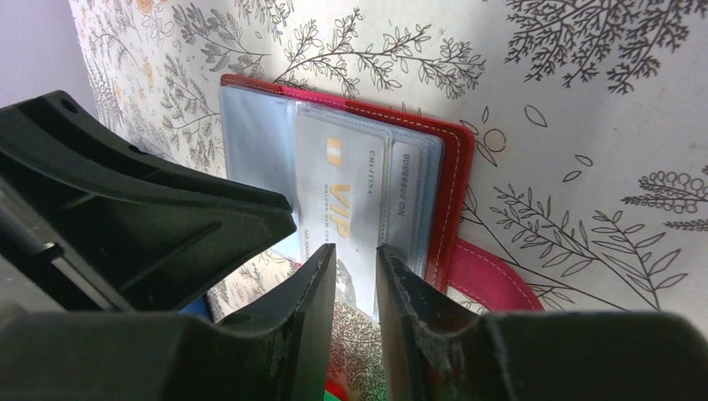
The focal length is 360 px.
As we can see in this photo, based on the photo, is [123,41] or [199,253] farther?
[123,41]

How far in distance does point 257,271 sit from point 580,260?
21.9 cm

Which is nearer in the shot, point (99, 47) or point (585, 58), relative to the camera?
point (585, 58)

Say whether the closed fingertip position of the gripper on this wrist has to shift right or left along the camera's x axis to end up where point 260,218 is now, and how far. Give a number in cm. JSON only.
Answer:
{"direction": "left", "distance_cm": 4.5}

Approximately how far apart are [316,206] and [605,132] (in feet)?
0.388

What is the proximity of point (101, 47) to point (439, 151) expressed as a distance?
16.91 inches

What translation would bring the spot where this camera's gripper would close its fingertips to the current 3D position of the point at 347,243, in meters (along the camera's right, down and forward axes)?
(-0.004, 0.000, 0.019)

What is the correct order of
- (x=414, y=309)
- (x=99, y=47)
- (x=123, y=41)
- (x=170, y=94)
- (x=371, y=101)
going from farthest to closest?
(x=99, y=47), (x=123, y=41), (x=170, y=94), (x=371, y=101), (x=414, y=309)

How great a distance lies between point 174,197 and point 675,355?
16.1 cm

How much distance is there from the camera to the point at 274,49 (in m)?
0.178

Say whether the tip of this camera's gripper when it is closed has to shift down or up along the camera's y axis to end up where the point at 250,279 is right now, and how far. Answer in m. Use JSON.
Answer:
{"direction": "down", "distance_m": 0.041}

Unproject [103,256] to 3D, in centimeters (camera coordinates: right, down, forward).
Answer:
(-10.5, 2.1, 14.8)

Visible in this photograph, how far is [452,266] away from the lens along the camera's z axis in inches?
5.52

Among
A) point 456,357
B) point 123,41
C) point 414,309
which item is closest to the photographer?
point 456,357

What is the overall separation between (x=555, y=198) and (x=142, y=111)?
375 mm

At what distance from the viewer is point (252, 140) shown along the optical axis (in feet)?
0.642

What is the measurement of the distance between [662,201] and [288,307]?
0.311 feet

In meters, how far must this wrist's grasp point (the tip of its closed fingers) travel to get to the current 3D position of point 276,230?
0.047

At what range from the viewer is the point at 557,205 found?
0.107m

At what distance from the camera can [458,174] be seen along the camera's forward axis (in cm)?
12.5

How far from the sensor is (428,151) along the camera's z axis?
12.6 centimetres

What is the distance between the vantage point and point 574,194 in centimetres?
10.2

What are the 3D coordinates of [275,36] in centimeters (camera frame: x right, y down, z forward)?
(-4.0, -8.2, 17.5)

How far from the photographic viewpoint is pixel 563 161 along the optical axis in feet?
0.335

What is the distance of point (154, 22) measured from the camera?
267 mm

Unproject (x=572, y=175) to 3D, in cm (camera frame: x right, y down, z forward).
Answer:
(6.1, -0.8, 10.1)

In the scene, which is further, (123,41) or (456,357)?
(123,41)
